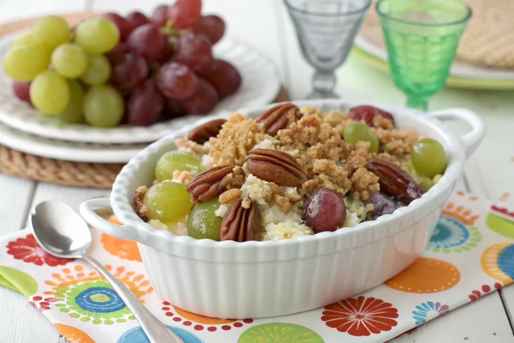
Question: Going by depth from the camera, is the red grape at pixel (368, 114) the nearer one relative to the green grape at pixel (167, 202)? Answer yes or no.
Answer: no

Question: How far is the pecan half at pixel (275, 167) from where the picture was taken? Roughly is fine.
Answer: around 16 in

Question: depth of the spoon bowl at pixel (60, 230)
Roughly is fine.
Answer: around 19 in

